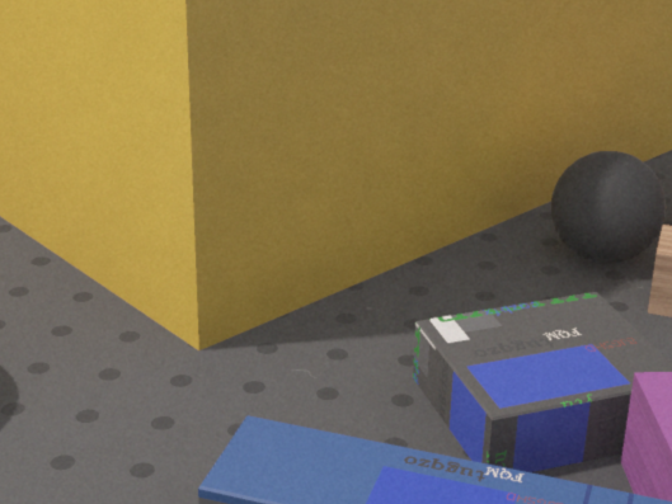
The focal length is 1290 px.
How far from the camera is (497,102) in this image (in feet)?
2.069

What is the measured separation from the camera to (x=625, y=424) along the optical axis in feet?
1.592

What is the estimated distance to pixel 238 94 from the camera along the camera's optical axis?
516 mm

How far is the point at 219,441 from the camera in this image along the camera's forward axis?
1.626 feet

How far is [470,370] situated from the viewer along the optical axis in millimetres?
490

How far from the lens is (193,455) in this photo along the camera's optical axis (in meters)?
0.487

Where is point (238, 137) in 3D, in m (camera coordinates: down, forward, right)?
(-0.047, 0.524, -0.040)

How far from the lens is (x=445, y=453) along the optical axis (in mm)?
491

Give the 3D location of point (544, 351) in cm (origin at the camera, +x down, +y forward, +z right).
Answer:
(3.9, 50.3, 8.1)

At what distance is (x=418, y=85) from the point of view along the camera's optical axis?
23.12 inches

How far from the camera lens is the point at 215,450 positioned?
1.609ft
